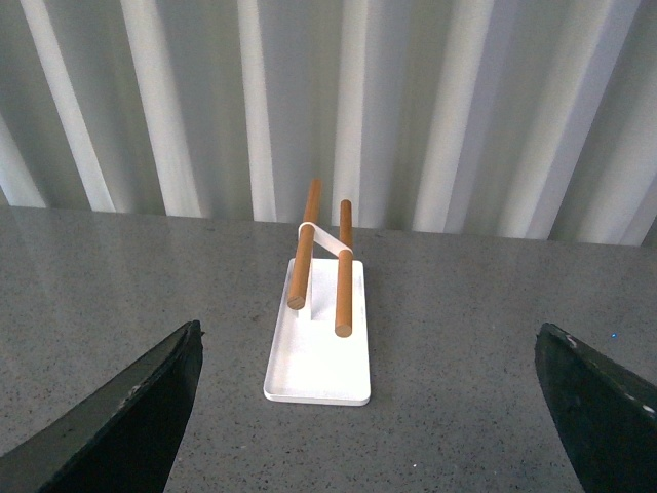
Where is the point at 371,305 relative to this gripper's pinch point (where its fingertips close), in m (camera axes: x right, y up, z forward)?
(0.048, -0.049, 0.441)

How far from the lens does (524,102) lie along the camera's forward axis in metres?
0.630

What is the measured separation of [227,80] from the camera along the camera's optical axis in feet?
2.051

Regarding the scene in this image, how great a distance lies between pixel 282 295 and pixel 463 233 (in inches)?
14.07

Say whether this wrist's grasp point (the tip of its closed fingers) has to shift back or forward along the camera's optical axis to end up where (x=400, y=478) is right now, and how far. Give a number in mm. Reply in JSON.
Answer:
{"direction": "forward", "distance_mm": 244}

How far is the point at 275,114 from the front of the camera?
614 millimetres

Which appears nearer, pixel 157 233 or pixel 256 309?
pixel 256 309

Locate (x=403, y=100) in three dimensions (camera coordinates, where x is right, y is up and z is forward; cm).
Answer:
(11.6, 23.3, 62.6)

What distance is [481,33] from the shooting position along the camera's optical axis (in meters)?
0.532

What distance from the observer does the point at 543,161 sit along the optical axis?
643 millimetres

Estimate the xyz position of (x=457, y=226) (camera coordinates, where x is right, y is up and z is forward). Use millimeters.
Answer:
(232, 47, 736)

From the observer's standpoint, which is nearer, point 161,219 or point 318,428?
point 318,428

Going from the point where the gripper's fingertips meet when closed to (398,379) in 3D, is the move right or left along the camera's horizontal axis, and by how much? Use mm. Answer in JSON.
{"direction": "right", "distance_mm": 66}

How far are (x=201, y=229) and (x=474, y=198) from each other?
0.480 metres

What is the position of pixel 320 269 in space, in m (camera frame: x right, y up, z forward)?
(-0.011, -0.025, 0.603)

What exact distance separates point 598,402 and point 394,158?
2.087ft

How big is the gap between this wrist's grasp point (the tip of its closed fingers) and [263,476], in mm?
301

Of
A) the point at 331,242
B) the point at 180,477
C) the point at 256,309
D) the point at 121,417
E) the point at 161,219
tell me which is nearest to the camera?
the point at 121,417

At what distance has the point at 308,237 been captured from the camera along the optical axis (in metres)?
0.415

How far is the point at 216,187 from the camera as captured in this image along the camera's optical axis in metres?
0.730

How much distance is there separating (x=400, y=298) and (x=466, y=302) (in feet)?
0.292

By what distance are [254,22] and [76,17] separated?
25.5 cm

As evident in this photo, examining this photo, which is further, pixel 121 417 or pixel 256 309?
pixel 256 309

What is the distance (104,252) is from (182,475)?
0.414 meters

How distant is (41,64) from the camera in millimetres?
610

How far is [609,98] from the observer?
607 millimetres

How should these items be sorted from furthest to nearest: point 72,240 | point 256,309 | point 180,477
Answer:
1. point 72,240
2. point 256,309
3. point 180,477
